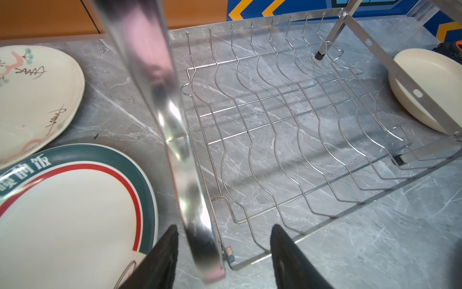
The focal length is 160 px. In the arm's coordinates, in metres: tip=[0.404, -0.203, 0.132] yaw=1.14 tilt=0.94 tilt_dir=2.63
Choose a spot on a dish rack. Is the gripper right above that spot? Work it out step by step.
Dish rack: pixel (296, 140)
Where the gripper would land: (213, 233)
Error right in the picture ≈ 0.129 m
Error up in the picture ≈ 0.121 m
Picture right, in the arm's axes = (cos(yaw), sin(yaw)) = (cos(1.14), sin(1.14)) = (0.418, 0.909)
Picture up, in the arm's axes = (-sin(yaw), cos(yaw)) = (-0.909, 0.418)
Move = error right × picture right + error up × picture up = 0.129 × (0.418, 0.909) + 0.121 × (-0.909, 0.418) = (-0.056, 0.168) m
Target = tip + move = (0.404, -0.203) + (-0.056, 0.168) = (0.348, -0.035) m
Distance to move = √((-0.056)² + 0.168²) = 0.177 m
Lined up (within 0.02 m)? 0.177 ≥ 0.02, so no
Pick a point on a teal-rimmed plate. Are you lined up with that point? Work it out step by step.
Teal-rimmed plate: pixel (79, 207)
Where the gripper would land: (213, 233)
Error right in the picture ≈ -0.162 m
Error up in the picture ≈ 0.027 m
Picture right, in the arm's axes = (cos(yaw), sin(yaw)) = (cos(1.14), sin(1.14)) = (0.418, 0.909)
Picture up, in the arm's axes = (-sin(yaw), cos(yaw)) = (-0.909, 0.418)
Move = error right × picture right + error up × picture up = -0.162 × (0.418, 0.909) + 0.027 × (-0.909, 0.418) = (-0.092, -0.136) m
Target = tip + move = (0.404, -0.203) + (-0.092, -0.136) = (0.312, -0.339) m
Distance to move = √((-0.092)² + (-0.136)²) = 0.164 m
Lined up (within 0.02 m)? 0.164 ≥ 0.02, so no
